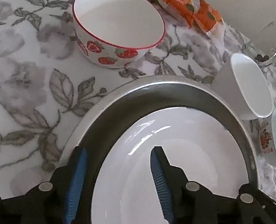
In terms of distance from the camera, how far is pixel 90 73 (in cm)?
21.7

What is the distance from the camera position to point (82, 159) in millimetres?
103

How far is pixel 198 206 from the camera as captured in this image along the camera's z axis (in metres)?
0.067

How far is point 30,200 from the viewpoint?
0.063 metres

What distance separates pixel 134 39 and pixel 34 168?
21.3 cm

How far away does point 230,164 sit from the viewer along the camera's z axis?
7.43 inches

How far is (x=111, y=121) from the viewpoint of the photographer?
14.1 cm

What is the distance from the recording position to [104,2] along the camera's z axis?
0.224 meters

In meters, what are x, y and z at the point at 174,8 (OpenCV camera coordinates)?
(0.072, -0.189, 0.304)

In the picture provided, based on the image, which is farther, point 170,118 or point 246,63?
point 246,63

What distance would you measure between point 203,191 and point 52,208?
66mm

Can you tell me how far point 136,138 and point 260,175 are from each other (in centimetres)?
28.0

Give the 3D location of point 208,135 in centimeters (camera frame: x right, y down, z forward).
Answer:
(7.5, 2.5, 18.6)

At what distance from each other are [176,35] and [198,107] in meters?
0.176

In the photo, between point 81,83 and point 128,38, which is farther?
point 128,38

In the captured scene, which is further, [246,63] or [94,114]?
[246,63]

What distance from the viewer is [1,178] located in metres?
0.137
